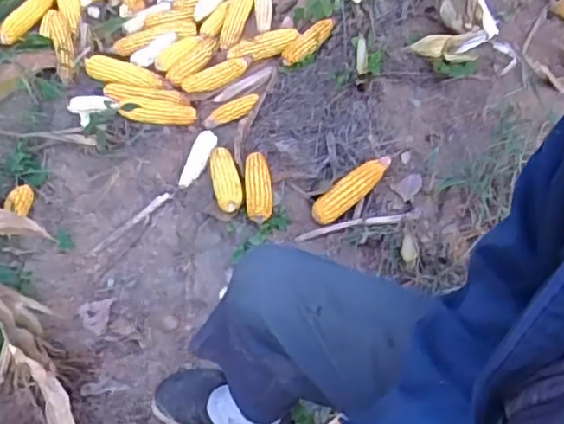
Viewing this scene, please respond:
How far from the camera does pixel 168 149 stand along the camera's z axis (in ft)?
4.623

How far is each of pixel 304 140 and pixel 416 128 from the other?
0.239 m

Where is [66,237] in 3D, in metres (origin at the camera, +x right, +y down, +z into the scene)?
(-0.447, 0.053, 1.275)

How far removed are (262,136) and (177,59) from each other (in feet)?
1.251

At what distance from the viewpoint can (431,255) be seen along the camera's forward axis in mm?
1096

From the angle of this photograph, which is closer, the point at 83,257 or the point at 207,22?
the point at 83,257

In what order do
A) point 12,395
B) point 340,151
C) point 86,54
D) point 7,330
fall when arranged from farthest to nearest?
point 86,54, point 340,151, point 12,395, point 7,330

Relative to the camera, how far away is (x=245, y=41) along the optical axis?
5.258 feet

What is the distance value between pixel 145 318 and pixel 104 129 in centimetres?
49.4

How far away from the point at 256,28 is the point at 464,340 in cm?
134.4

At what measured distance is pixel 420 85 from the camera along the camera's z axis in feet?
4.505

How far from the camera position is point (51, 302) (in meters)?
1.152

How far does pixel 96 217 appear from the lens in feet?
4.292

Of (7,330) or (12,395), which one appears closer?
(7,330)

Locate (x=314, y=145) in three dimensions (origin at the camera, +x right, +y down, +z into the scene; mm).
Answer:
(70, -144, 1345)

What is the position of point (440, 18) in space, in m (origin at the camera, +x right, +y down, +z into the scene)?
(0.366, -0.446, 1.426)

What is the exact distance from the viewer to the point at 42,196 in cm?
133.3

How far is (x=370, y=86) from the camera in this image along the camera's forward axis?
4.593 ft

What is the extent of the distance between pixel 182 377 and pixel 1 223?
18.51 inches

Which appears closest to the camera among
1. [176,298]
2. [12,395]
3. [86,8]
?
[12,395]

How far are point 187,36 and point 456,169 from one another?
84.1 centimetres

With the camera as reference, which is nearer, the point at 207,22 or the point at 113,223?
the point at 113,223

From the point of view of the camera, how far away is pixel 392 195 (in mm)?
1216
